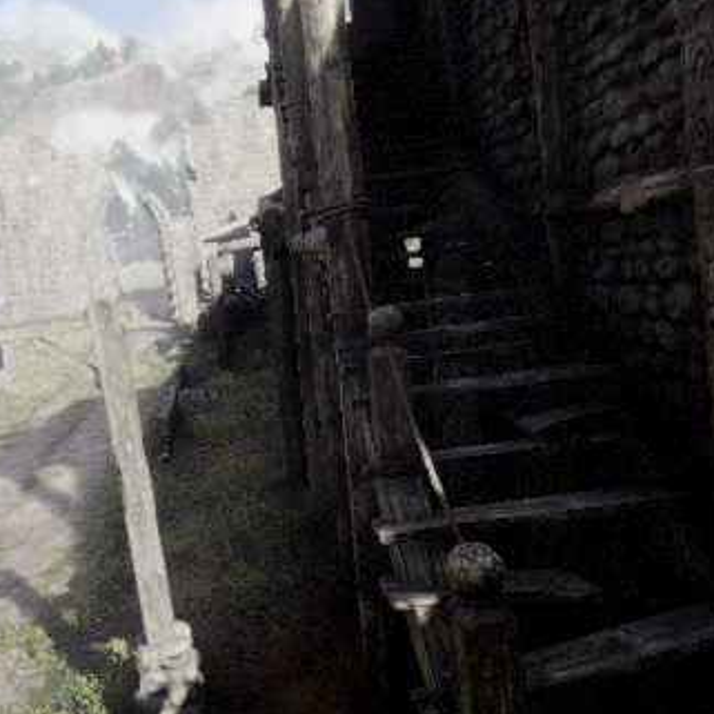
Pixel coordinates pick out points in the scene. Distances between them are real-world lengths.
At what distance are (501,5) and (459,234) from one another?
316 centimetres

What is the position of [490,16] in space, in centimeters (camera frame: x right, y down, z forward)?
(146, -380, 795)

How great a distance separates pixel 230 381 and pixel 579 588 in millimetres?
19097

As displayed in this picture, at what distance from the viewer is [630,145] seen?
5521 millimetres

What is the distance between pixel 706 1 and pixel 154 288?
50.9 m

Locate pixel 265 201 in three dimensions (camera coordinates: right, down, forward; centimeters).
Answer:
(-205, -342, 1538)

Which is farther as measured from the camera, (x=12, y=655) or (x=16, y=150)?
(x=16, y=150)

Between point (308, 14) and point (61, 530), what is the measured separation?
1093cm

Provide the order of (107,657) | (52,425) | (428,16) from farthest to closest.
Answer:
(52,425)
(428,16)
(107,657)

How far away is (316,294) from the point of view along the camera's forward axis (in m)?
9.04

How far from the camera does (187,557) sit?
12072 millimetres

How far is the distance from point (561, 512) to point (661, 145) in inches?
105

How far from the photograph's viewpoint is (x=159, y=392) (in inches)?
937

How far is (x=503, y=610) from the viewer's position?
149 inches

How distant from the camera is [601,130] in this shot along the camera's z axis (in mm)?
6009

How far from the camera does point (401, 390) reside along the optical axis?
508 cm

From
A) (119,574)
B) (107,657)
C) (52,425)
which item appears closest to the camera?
(107,657)

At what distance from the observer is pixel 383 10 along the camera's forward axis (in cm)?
1103

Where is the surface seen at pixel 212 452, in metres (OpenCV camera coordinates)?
(-3.62, 2.35, 17.40)

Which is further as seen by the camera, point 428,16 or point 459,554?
point 428,16

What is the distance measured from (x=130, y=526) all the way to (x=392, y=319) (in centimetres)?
362

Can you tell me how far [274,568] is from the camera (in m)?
11.4

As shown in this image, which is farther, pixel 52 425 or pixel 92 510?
pixel 52 425
